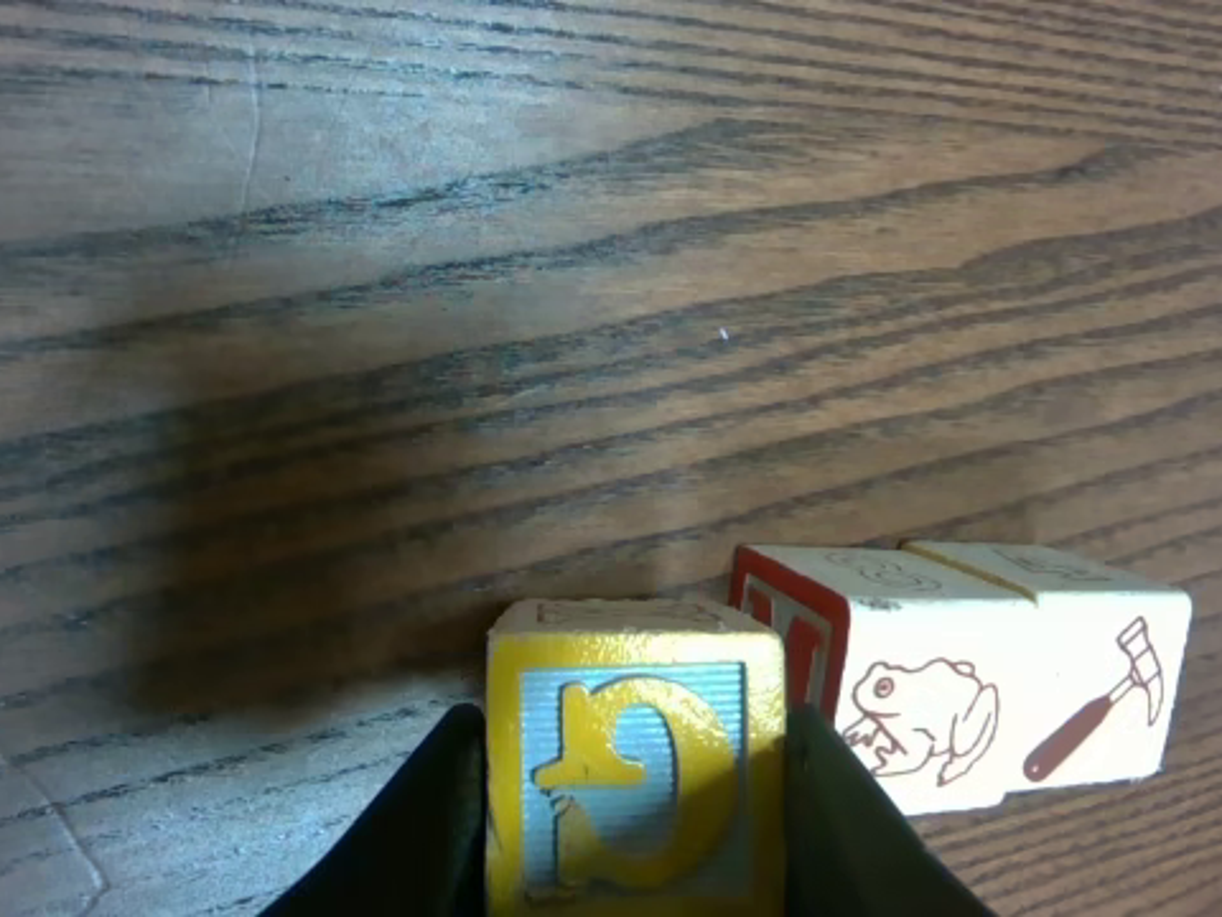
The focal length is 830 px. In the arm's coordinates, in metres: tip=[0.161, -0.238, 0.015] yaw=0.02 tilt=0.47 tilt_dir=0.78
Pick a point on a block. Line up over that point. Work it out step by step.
Block: at (635, 686)
Spot straight below the gripper: (609, 752)
Error right in the image ≈ -0.003 m
Error up in the image ≈ 0.014 m
Image right, in the arm's axes = (cos(yaw), sin(yaw)) = (cos(0.02), sin(0.02)) = (1.000, 0.020)
Image up, in the arm's axes = (-sin(yaw), cos(yaw)) = (-0.020, 1.000)
Move = error right × image right + error up × image up = -0.003 × (1.000, 0.020) + 0.014 × (-0.020, 1.000) = (-0.003, 0.014) m
Target = tip + move = (0.161, -0.238) + (-0.003, 0.014) = (0.158, -0.224) m
Length of the move = √((-0.003)² + 0.014²) = 0.014 m
Already lined up (within 0.02 m)? 0.014 < 0.02, so yes
